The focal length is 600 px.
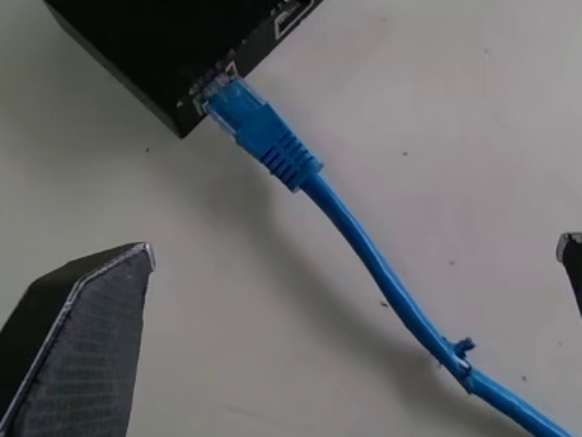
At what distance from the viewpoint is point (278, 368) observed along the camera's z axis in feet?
0.492

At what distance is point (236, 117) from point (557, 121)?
0.089 m

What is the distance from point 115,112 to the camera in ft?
0.546

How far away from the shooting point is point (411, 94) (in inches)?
6.57

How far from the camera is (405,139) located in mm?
164

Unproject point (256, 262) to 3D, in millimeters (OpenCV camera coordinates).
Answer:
(-9, 11, 156)

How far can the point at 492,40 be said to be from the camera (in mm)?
171

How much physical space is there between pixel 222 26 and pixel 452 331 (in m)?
0.099

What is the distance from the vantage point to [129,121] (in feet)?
0.544

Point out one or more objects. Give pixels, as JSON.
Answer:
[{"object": "cable", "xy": [352, 229]}]

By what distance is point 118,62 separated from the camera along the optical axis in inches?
6.00

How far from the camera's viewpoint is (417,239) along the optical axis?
0.158 meters

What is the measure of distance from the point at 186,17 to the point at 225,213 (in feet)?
0.169

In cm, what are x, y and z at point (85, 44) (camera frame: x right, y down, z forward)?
(-5.5, -4.7, 16.2)

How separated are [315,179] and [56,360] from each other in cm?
9.6
